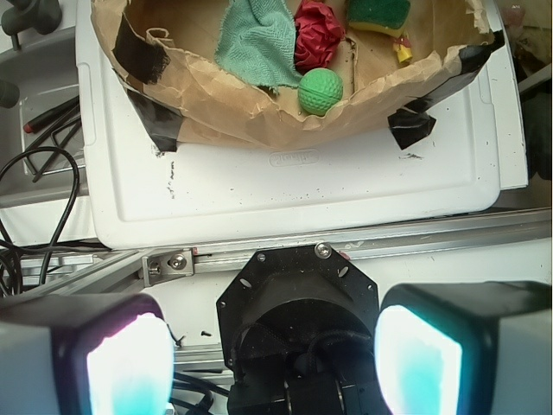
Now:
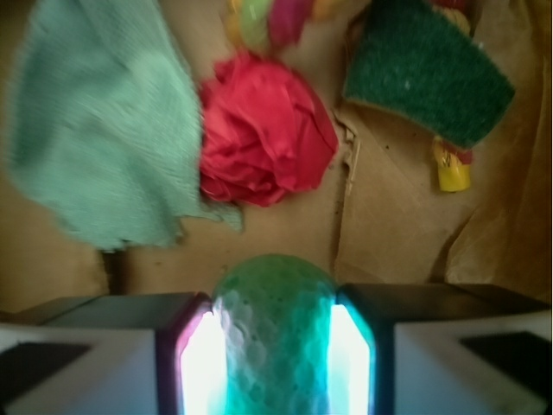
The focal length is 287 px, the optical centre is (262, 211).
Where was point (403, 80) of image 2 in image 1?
[368, 8]
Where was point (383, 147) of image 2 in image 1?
[369, 50]
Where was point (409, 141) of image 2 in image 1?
[380, 45]
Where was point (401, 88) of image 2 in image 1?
[368, 11]
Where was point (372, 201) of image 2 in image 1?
[367, 73]
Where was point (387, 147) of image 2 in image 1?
[371, 50]
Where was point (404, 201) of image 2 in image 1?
[382, 72]
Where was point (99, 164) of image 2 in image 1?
[252, 53]
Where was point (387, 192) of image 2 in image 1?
[373, 68]
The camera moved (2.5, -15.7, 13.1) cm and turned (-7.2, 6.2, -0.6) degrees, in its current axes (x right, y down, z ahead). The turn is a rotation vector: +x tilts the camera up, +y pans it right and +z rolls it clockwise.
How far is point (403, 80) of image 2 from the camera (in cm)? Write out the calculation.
In image 1: (368, 8)
Lens distortion: too large to triangulate
Estimated depth ≈ 8.5 cm
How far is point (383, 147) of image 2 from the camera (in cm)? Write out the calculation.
In image 1: (369, 50)
Lens distortion: too large to triangulate
Estimated depth ≈ 11.6 cm
